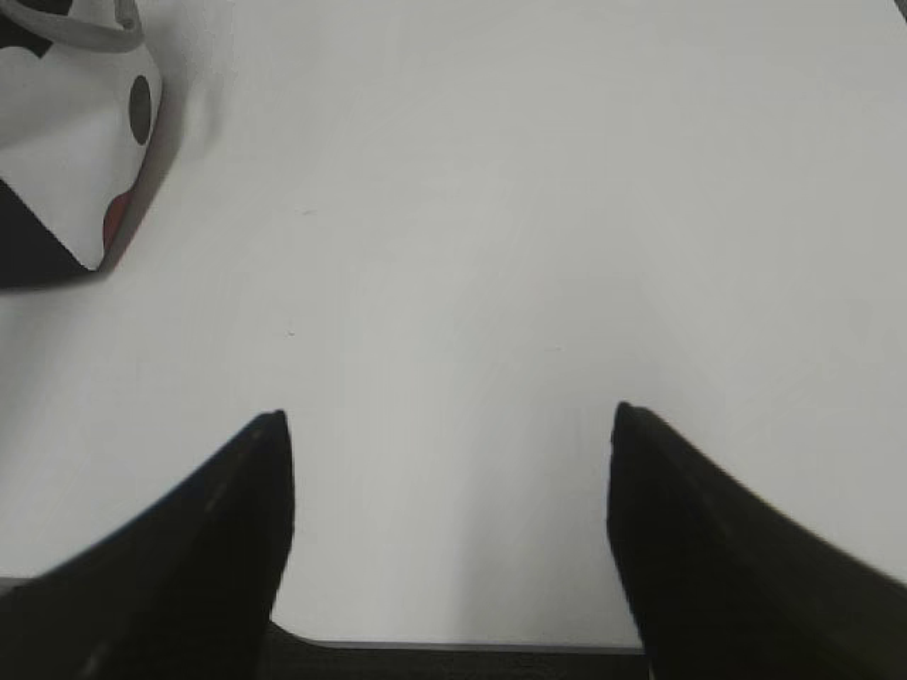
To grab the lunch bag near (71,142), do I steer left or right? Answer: Left!
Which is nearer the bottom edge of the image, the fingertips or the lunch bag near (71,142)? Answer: The fingertips.
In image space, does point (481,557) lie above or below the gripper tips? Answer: Below.
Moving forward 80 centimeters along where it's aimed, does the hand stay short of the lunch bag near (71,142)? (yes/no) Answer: No.
